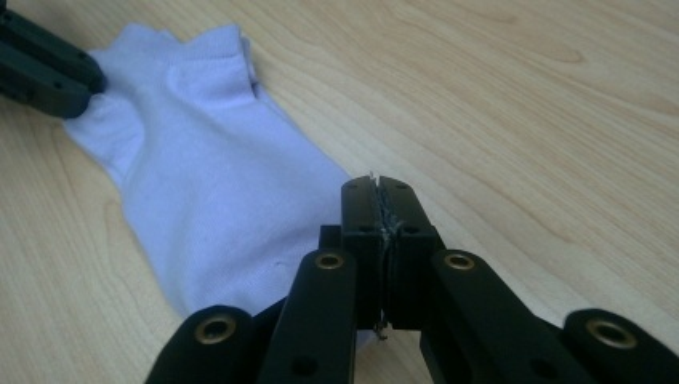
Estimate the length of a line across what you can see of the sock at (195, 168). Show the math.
Physical size ≈ 8.3 cm
Edge pixels: (127, 218), (278, 108)
Size in the image = √((278 − 127)² + (218 − 108)²) = 187 px
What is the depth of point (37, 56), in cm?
15.6
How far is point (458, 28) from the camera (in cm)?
19.6
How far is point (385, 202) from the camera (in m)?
0.092
